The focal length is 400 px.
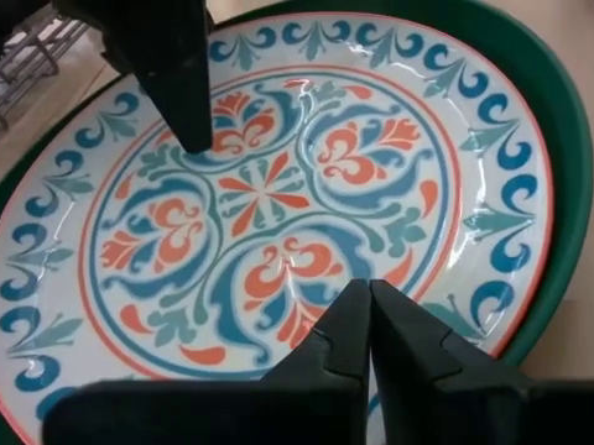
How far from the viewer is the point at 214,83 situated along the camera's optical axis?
0.200m

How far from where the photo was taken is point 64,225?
0.600 ft

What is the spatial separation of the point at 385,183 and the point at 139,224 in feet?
0.353

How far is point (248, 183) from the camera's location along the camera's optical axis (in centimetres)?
17.7

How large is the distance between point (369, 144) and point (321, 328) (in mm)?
108

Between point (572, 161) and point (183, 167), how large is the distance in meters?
0.156

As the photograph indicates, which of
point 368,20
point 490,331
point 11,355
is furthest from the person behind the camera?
point 368,20

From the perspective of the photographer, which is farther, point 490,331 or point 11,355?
point 11,355

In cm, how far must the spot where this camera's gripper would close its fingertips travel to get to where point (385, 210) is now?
5.1

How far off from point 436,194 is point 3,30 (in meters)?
0.400

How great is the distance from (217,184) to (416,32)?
0.109 meters

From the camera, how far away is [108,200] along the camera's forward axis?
188mm

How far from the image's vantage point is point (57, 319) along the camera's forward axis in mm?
163

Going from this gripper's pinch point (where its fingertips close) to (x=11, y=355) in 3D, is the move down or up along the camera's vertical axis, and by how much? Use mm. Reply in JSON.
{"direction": "down", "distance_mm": 28}

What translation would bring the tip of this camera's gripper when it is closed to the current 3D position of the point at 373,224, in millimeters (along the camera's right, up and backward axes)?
(9, 19, -42)

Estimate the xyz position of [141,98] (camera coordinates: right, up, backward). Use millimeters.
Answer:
(-76, 61, -205)

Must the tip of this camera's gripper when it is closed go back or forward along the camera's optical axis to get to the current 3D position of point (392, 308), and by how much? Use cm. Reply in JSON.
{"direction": "back", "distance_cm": 2.4}

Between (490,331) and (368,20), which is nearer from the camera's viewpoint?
(490,331)

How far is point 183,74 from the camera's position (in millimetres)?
177

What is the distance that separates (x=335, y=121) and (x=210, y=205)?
65 mm

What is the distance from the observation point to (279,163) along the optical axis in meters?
0.177

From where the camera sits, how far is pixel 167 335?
152 mm

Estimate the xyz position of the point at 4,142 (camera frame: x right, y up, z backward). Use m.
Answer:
(-0.212, 0.058, -0.310)

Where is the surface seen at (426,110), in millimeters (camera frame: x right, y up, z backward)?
(53, 46, -159)

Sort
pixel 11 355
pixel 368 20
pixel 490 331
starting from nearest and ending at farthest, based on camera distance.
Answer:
pixel 490 331 → pixel 11 355 → pixel 368 20

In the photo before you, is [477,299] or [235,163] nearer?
[477,299]

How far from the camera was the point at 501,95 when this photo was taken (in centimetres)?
13.9
